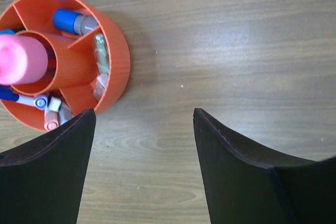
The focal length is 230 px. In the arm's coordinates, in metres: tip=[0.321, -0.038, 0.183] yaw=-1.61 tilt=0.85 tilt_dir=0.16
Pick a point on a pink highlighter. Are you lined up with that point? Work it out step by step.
Pink highlighter: pixel (12, 58)
Going straight down, the gripper lands at: (176, 92)
Error right in the image ≈ -0.113 m
Error up in the image ≈ 0.039 m
Image right, in the arm's axes = (cos(yaw), sin(yaw)) = (cos(-1.61), sin(-1.61)) = (-0.039, -0.999)
Image up, in the arm's axes = (-sin(yaw), cos(yaw)) = (0.999, -0.039)
Move = error right × image right + error up × image up = -0.113 × (-0.039, -0.999) + 0.039 × (0.999, -0.039) = (0.043, 0.111) m
Target = tip + move = (0.321, -0.038) + (0.043, 0.111) = (0.364, 0.073) m
Length of the move = √(0.043² + 0.111²) = 0.119 m
Lined up (within 0.02 m)? 0.119 ≥ 0.02, so no
